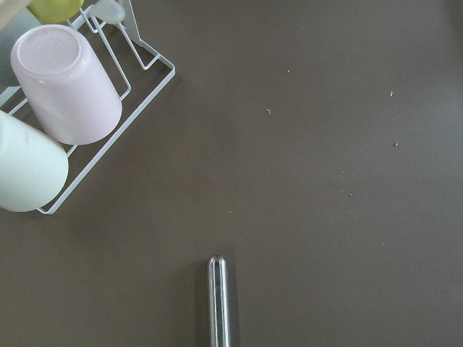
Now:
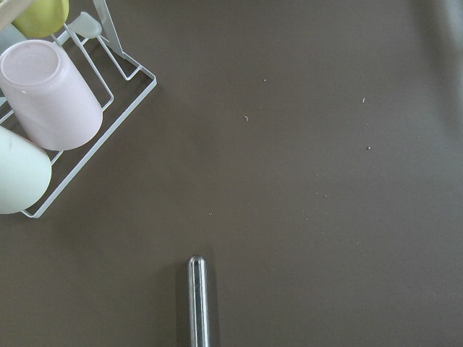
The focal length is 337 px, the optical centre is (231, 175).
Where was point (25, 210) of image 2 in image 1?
[41, 208]
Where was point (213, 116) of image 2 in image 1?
[234, 108]
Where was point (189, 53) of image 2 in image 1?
[209, 42]
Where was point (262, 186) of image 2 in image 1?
[285, 183]
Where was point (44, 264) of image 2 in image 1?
[58, 262]
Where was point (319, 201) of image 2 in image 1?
[344, 200]
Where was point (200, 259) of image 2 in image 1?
[221, 260]
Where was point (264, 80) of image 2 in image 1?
[288, 71]
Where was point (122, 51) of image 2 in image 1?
[140, 39]
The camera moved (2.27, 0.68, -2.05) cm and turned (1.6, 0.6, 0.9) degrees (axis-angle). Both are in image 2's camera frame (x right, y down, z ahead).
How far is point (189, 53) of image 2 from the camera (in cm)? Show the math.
In image 1: (209, 42)
Lens distortion: small
Corrected for the turn = (209, 42) rotated by (-1.6, -0.6, -0.9) degrees = (204, 53)
Disparity in x = 204 - 189 = 15 px
Pixels from centre = 204 - 231 = -27 px
Depth = (focal length · move right - pixels from centre · move ahead) / disparity = (337 · 2.27 - (-27) · (-2.05)) / 15 = (764.99 - 55.35) / 15 = 709.64 / 15 = 47.3 cm
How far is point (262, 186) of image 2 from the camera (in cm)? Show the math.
In image 1: (285, 183)
Lens distortion: small
Corrected for the turn = (285, 183) rotated by (-1.6, -0.6, -0.9) degrees = (282, 192)
Disparity in x = 282 - 262 = 20 px
Pixels from centre = 282 - 231 = 51 px
Depth = (focal length · move right - pixels from centre · move ahead) / disparity = (337 · 2.27 - 51 · (-2.05)) / 20 = (764.99 - (-104.55)) / 20 = 869.54 / 20 = 43.5 cm
